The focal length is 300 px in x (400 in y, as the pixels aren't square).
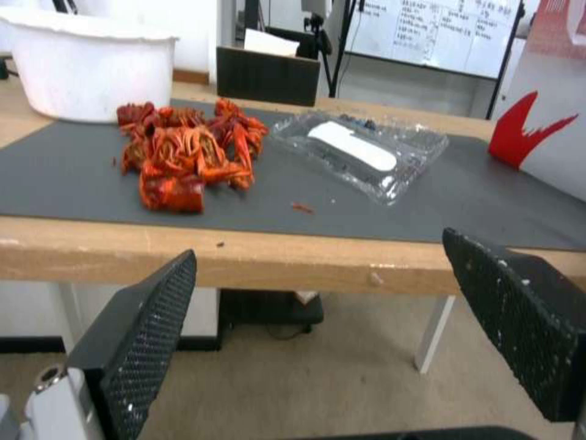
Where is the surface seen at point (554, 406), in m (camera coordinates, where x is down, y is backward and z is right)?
(0.033, -0.069, 0.062)

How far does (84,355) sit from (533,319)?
0.110 metres

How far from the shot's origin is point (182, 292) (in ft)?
0.354

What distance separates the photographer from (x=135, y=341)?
3.04 inches

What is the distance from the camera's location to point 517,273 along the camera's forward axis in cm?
8.2

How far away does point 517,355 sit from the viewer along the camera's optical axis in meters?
0.080

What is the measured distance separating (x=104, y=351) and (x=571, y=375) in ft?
0.350

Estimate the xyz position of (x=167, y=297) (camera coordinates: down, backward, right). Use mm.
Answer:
(18, -97, -41)

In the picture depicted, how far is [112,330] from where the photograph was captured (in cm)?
7.6

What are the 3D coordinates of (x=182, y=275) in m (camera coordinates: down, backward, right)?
(0.014, -0.108, -0.040)

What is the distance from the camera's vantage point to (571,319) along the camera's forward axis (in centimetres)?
6.7

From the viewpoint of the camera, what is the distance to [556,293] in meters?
0.074

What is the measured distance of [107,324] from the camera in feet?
0.257

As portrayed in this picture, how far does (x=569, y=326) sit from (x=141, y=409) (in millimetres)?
105

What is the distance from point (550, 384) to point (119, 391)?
103mm

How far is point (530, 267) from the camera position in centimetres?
8.3

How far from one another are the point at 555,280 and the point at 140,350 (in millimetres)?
112

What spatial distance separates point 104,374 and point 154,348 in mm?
21
